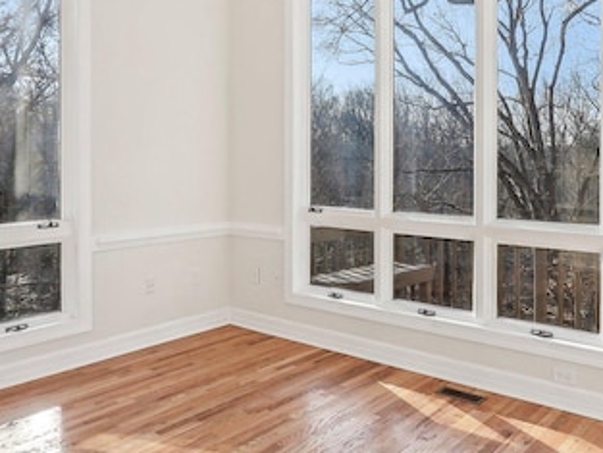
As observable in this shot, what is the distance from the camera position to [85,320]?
4187 mm

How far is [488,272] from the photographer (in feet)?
11.8

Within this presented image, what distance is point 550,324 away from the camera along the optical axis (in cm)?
340

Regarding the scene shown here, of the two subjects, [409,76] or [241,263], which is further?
[241,263]

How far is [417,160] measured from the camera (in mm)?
3933

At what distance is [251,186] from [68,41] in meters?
1.58

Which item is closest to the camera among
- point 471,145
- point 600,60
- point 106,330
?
point 600,60

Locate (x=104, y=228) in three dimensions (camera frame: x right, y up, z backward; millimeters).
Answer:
(-1242, 2, -4238)

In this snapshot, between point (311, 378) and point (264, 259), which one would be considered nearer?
point (311, 378)

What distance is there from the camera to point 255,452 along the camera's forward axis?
9.59 feet

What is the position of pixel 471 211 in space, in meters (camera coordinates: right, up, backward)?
(1.02, 0.09, -3.69)

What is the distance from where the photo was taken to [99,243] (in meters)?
4.21

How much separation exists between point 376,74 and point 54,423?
2.66 meters

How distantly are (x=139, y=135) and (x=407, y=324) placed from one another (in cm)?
216

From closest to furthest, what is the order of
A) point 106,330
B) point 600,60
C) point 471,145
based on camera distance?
point 600,60
point 471,145
point 106,330

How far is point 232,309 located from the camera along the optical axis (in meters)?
5.05

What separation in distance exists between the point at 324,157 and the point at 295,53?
30.2 inches

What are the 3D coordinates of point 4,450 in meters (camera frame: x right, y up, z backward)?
(-1.29, -0.97, -3.05)

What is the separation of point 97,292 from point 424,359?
2.11 metres

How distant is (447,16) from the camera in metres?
3.68

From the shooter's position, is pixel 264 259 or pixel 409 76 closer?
pixel 409 76

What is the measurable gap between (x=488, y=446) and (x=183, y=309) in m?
2.54

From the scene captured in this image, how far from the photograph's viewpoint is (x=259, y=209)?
4.76 metres
